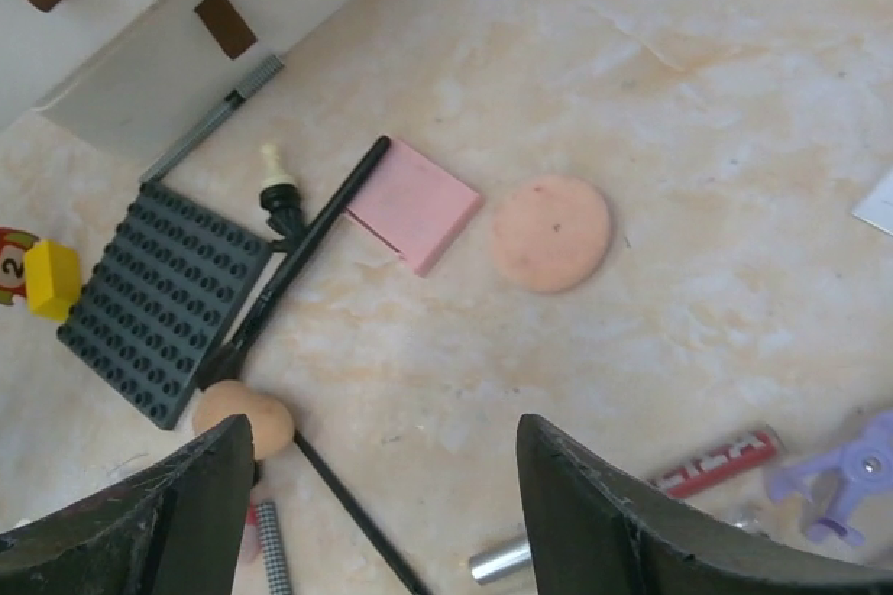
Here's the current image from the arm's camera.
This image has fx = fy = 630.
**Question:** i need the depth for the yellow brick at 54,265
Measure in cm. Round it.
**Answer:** It's about 43 cm away.

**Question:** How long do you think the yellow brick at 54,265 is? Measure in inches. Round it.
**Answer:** I make the yellow brick at 54,265 about 2 in.

